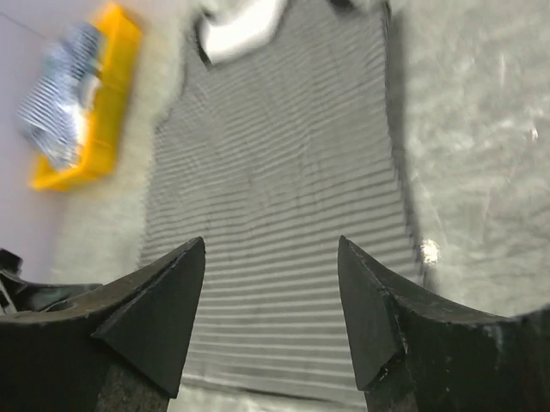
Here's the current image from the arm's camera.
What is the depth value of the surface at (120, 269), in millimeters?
around 540 mm
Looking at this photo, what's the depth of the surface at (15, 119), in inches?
around 29.2 in
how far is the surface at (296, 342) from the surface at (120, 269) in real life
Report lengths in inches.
around 14.0 in
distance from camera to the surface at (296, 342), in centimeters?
around 31.4 cm
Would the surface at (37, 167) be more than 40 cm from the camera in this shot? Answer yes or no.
yes
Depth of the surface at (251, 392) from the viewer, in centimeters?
around 33.1 cm
